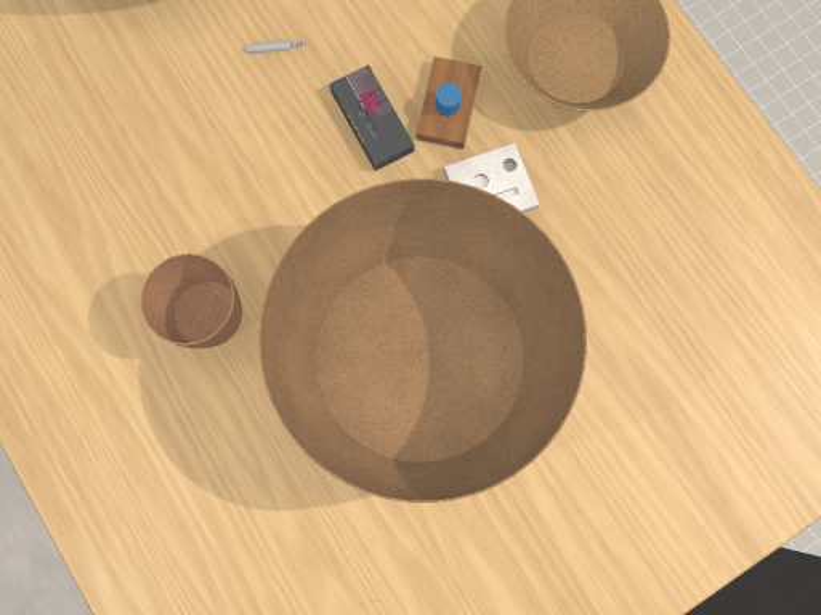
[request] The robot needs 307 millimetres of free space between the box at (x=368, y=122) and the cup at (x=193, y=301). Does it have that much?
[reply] no
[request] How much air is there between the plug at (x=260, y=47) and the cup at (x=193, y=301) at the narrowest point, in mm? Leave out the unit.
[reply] 205
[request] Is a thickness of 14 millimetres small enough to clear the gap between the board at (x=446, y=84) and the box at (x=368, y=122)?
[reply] no
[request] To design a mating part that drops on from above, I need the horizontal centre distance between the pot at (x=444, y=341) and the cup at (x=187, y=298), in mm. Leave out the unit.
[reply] 180
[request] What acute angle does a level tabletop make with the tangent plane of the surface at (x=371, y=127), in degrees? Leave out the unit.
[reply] 0
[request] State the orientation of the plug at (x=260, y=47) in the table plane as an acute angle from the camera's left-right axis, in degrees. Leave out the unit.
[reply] 6
